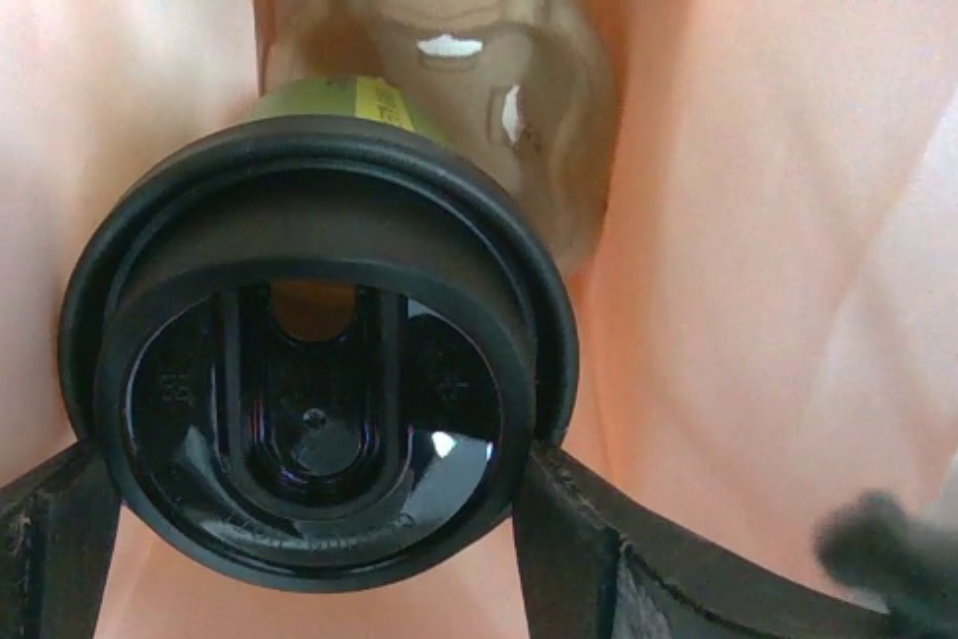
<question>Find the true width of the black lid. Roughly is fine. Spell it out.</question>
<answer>eight centimetres</answer>
